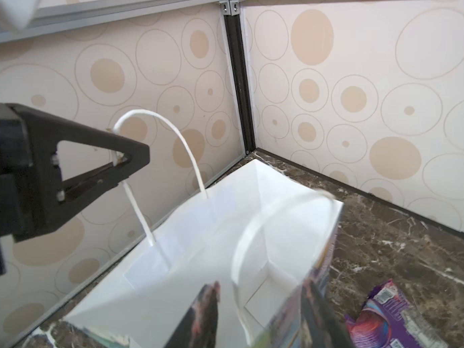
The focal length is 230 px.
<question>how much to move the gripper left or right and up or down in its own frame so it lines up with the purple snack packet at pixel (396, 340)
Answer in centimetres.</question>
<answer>19.5 centimetres right, 26.0 centimetres down</answer>
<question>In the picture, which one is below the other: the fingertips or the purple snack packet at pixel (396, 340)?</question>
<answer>The purple snack packet at pixel (396, 340)</answer>
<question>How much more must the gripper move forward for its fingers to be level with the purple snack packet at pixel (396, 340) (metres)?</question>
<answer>Approx. 0.114 metres</answer>
